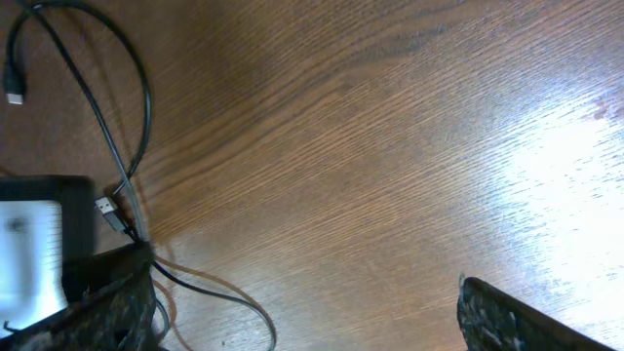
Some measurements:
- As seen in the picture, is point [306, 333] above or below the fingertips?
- In the picture, point [306, 333] is below the fingertips.
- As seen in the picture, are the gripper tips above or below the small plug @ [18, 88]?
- The gripper tips appear below the small plug @ [18, 88] in the picture.
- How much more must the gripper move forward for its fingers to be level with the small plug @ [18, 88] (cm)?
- Estimated 14.9 cm.
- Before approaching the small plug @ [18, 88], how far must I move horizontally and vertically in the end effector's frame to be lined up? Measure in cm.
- You'd move 20.2 cm to the left and 3.6 cm up.
